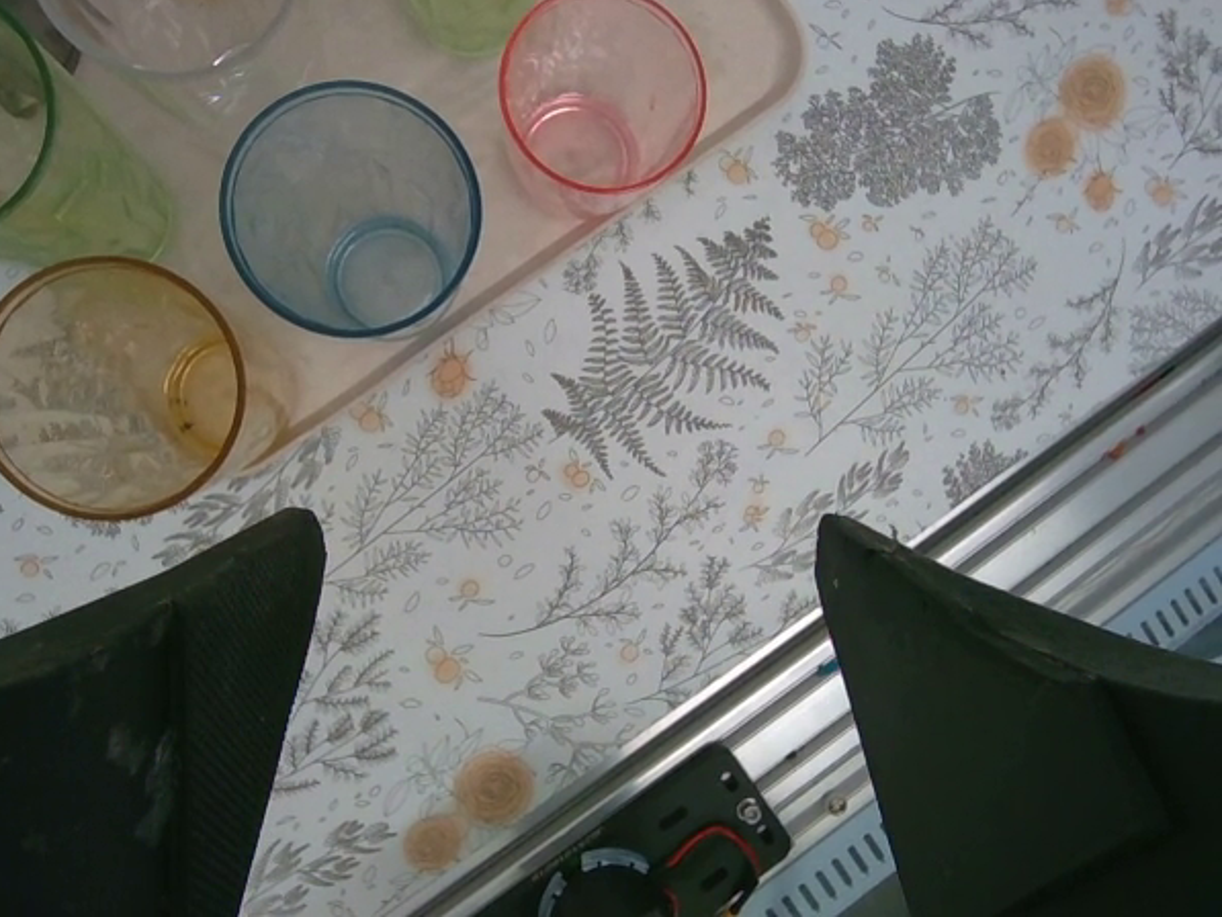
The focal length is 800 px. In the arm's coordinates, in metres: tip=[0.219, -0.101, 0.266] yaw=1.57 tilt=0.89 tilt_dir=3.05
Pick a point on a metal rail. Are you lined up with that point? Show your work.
Metal rail: at (1059, 529)
Going straight down, the gripper lands at: (514, 472)
Error right in the image ≈ 0.304 m
Error up in the image ≈ -0.034 m
Image right, in the arm's axes = (cos(yaw), sin(yaw)) = (cos(1.57), sin(1.57)) = (0.001, 1.000)
Image up, in the arm's axes = (-sin(yaw), cos(yaw)) = (-1.000, 0.001)
Move = error right × image right + error up × image up = 0.304 × (0.001, 1.000) + (-0.034) × (-1.000, 0.001) = (0.034, 0.304) m
Target = tip + move = (0.219, -0.101) + (0.034, 0.304) = (0.253, 0.203) m
Distance to move = √(0.034² + 0.304²) = 0.306 m
Lined up (within 0.02 m)? 0.306 ≥ 0.02, so no
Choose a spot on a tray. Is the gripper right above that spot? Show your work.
Tray: at (742, 48)
Going straight down, the gripper lands at: (514, 472)
Error right in the image ≈ 0.118 m
Error up in the image ≈ 0.221 m
Image right, in the arm's axes = (cos(yaw), sin(yaw)) = (cos(1.57), sin(1.57)) = (0.001, 1.000)
Image up, in the arm's axes = (-sin(yaw), cos(yaw)) = (-1.000, 0.001)
Move = error right × image right + error up × image up = 0.118 × (0.001, 1.000) + 0.221 × (-1.000, 0.001) = (-0.221, 0.118) m
Target = tip + move = (0.219, -0.101) + (-0.221, 0.118) = (-0.002, 0.017) m
Distance to move = √((-0.221)² + 0.118²) = 0.251 m
Lined up (within 0.02 m)? 0.251 ≥ 0.02, so no
